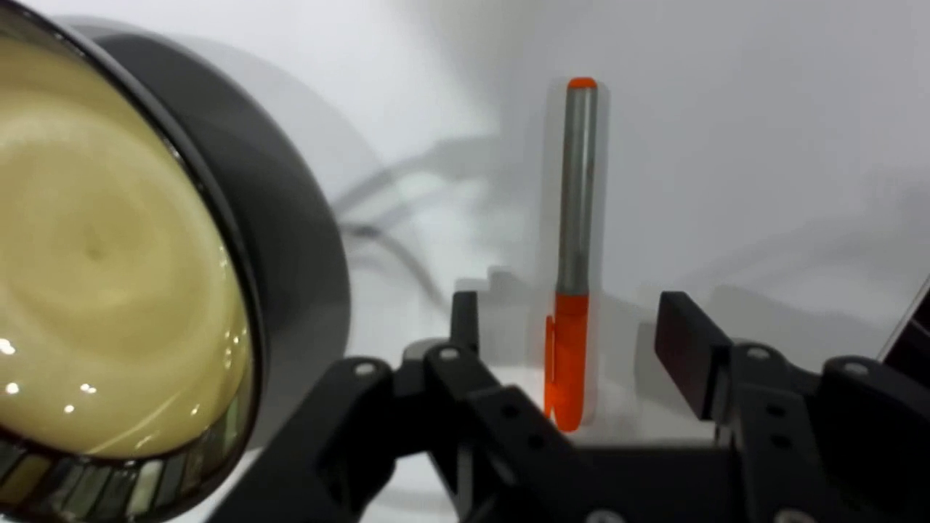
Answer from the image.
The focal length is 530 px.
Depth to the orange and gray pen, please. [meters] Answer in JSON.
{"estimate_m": 0.205}
